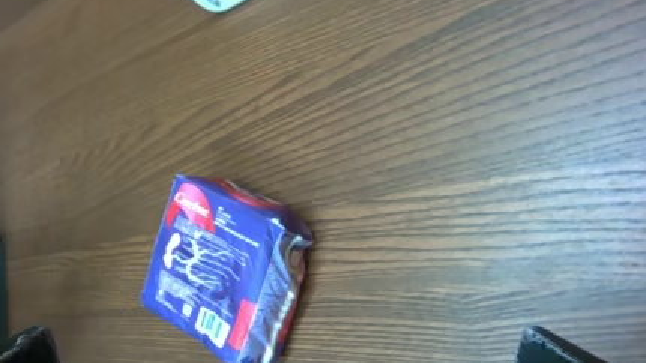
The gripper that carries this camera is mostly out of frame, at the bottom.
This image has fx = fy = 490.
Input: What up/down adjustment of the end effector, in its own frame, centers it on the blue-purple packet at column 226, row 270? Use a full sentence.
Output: The up/down move of the end effector in its own frame that lines it up with the blue-purple packet at column 226, row 270 is 0.145 meters down.
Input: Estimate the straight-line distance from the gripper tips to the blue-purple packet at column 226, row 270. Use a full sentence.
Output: The blue-purple packet at column 226, row 270 sits 0.272 meters from the gripper's fingertips.
